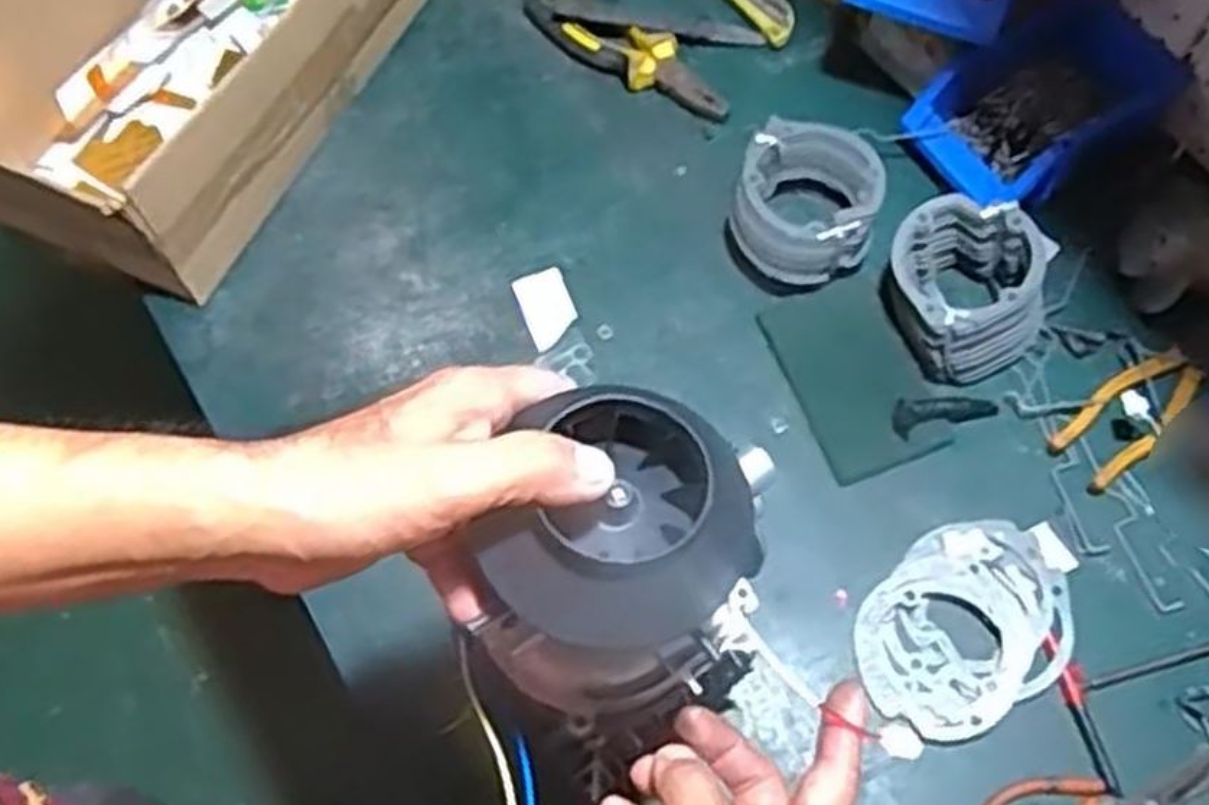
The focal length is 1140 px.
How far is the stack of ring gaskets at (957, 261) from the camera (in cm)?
81.3
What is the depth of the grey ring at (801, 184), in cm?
85.1
